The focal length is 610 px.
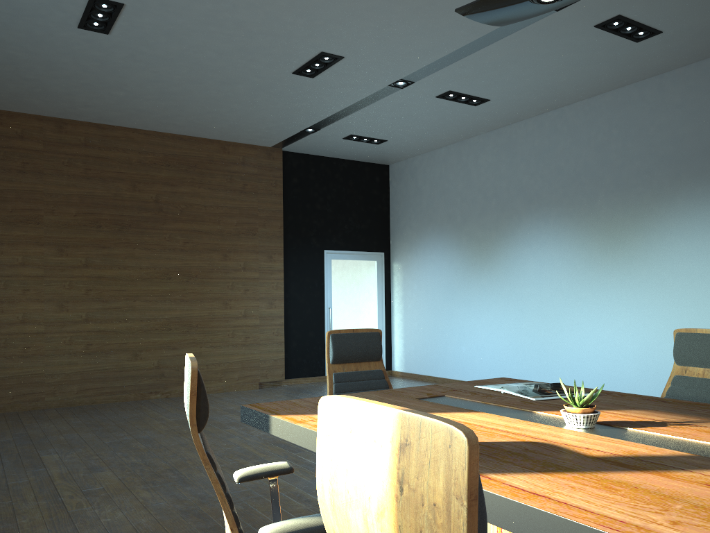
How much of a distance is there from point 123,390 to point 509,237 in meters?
5.65

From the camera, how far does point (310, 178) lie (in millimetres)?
9985

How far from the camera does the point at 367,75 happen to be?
658cm

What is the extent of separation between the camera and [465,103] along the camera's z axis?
7514 mm

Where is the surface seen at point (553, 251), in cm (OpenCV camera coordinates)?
(254, -55, 784)

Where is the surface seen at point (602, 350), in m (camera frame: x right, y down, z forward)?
(2.92, 0.65, 7.25)

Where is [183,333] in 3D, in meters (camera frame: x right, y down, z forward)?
(-2.44, 0.55, 8.72)

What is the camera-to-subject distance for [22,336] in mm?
7633

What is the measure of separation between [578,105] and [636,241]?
189cm

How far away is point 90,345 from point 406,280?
5033 mm

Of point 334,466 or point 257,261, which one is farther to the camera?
point 257,261

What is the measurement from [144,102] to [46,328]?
3094mm

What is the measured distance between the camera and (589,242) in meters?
7.40

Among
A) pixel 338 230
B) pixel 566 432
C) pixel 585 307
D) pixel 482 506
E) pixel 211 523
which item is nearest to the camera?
pixel 482 506

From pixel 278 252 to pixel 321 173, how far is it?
5.21ft

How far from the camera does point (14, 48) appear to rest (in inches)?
228

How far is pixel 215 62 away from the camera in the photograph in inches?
242

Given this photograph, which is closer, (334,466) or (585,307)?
(334,466)

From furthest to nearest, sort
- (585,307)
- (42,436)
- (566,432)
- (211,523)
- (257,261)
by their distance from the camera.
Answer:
1. (257,261)
2. (585,307)
3. (42,436)
4. (211,523)
5. (566,432)

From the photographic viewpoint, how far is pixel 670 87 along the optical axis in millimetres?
6537

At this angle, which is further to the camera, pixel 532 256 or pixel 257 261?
pixel 257 261

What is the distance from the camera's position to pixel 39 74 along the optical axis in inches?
253

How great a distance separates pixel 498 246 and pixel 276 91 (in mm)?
3705
